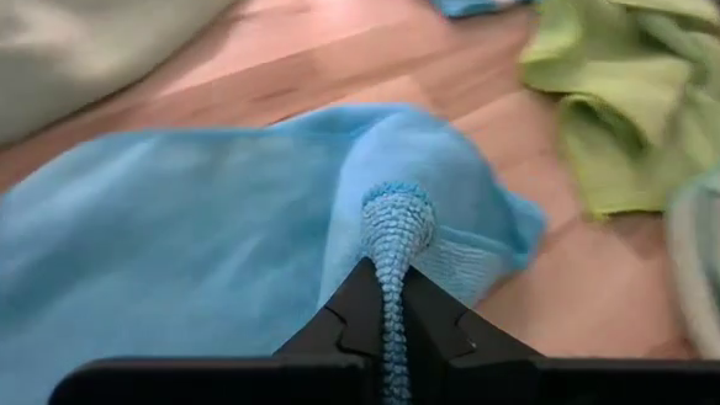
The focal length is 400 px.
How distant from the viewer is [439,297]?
0.08m

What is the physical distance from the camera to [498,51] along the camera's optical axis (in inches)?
11.30

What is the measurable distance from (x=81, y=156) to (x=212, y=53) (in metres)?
0.10

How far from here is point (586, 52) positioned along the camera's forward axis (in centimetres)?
29.1

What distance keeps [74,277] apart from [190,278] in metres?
0.04

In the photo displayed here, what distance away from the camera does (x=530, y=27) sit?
0.31 m

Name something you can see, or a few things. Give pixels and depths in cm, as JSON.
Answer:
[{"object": "blue towel", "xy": [396, 230], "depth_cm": 10.3}]

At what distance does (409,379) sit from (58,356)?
14.1 centimetres

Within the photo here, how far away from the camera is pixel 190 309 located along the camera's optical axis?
0.16 meters

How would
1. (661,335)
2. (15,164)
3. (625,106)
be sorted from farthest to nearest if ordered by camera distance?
(625,106), (661,335), (15,164)

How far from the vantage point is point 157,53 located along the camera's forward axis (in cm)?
21.5

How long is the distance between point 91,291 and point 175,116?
0.10m

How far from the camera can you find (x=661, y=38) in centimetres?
30.7

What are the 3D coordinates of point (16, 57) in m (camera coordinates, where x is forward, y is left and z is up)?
(0.171, 0.150, 0.064)

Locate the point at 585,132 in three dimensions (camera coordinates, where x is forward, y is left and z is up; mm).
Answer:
(263, -147, 46)

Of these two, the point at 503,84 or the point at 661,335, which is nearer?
the point at 661,335

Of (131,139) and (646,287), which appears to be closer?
(131,139)

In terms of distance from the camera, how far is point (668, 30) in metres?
0.30
